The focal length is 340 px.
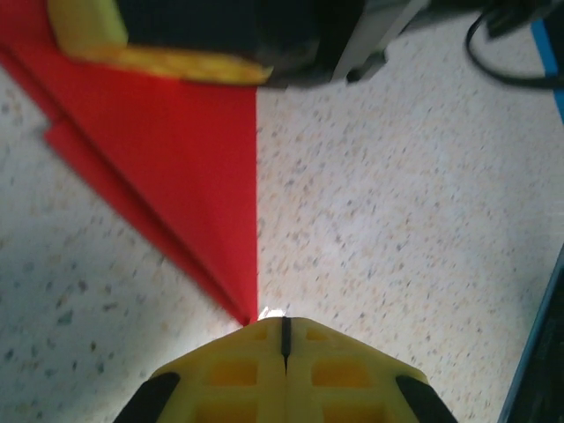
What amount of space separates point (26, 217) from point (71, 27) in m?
0.055

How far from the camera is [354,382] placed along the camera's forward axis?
0.070 m

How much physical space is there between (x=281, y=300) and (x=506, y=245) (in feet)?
0.727

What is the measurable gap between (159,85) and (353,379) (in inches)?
4.44

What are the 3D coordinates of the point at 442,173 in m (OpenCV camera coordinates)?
(0.109, -0.026, 0.231)

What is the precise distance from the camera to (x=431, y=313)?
20.5 centimetres

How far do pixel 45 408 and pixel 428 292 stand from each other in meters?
0.190

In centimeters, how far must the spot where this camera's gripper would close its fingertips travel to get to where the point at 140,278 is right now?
5.4

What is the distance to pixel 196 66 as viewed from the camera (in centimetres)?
9.9

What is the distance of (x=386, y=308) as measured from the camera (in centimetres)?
18.2

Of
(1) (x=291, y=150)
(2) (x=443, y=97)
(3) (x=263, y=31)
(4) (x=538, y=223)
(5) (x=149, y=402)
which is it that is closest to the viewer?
(5) (x=149, y=402)

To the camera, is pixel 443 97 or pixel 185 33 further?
pixel 443 97

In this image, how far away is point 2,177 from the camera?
96 millimetres

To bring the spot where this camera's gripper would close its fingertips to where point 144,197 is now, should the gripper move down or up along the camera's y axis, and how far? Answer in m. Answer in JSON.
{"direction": "up", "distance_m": 0.039}

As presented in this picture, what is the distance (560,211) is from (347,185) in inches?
12.34

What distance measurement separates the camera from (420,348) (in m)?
0.195

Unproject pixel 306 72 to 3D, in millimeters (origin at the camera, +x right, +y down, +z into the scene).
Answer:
(8, -43, 106)

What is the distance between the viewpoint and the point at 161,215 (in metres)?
0.120

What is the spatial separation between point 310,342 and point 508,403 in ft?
0.845

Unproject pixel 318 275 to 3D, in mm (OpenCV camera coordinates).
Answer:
(17, 30, 158)

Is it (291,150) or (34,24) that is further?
(291,150)

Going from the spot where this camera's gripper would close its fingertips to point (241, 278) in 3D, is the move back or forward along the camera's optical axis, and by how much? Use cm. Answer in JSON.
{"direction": "forward", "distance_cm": 4.1}

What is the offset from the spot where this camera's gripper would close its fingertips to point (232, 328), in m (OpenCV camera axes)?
(-0.020, 0.011, 0.038)

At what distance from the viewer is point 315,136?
6.59 inches

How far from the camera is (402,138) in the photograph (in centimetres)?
20.9

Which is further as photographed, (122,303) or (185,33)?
(122,303)

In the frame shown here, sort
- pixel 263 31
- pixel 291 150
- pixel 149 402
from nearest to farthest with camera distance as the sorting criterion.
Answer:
pixel 149 402
pixel 263 31
pixel 291 150
